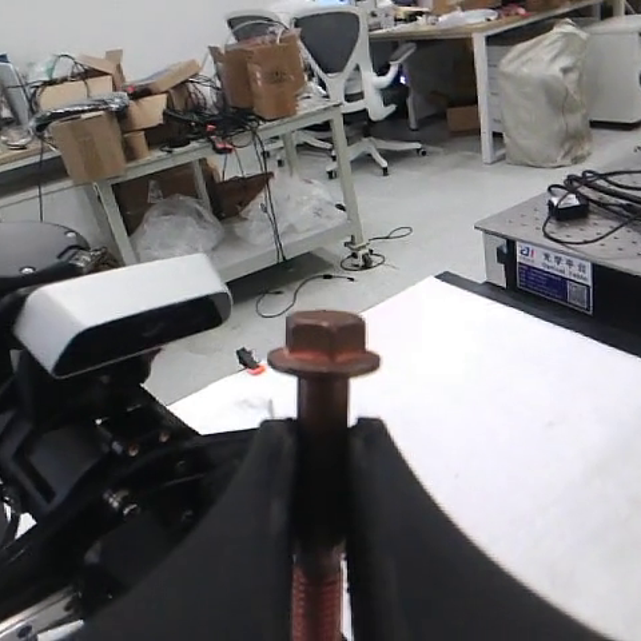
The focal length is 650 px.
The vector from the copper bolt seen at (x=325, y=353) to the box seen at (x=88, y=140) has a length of 239 cm.
